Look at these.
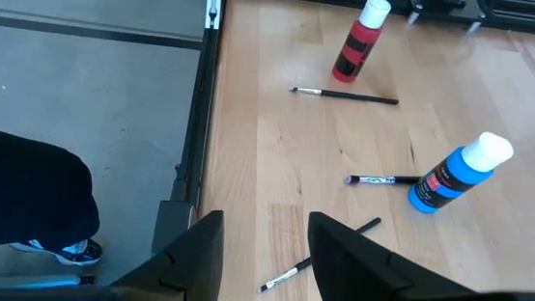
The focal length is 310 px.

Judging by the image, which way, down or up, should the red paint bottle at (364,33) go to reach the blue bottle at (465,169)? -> down
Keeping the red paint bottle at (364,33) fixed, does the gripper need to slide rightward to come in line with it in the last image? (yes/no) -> Yes.
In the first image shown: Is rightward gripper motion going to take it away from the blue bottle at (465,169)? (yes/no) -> No.
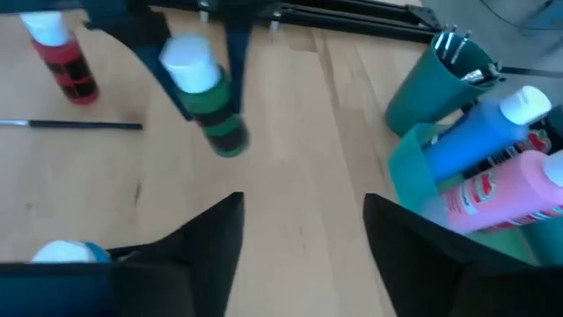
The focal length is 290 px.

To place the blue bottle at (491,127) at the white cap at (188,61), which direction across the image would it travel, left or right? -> left
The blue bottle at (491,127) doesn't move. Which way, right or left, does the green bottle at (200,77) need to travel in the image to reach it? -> right
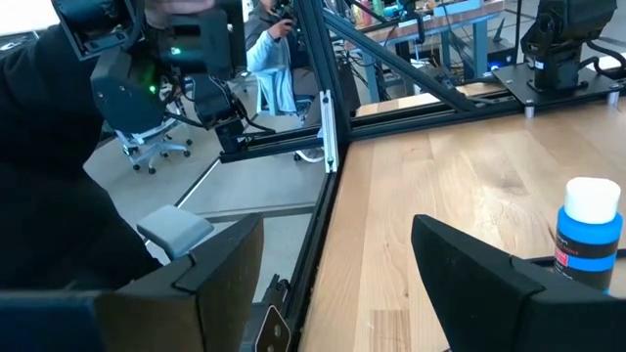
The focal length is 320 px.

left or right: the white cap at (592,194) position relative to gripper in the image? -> right
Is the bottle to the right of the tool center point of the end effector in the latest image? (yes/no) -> Yes.
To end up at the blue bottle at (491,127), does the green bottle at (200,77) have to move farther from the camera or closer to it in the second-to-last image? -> farther
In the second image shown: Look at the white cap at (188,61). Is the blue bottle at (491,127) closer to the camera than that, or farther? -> farther
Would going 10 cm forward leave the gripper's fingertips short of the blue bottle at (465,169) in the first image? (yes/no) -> Yes.
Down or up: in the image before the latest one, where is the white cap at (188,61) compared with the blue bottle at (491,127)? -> up
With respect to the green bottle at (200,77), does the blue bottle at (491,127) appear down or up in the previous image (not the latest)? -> down
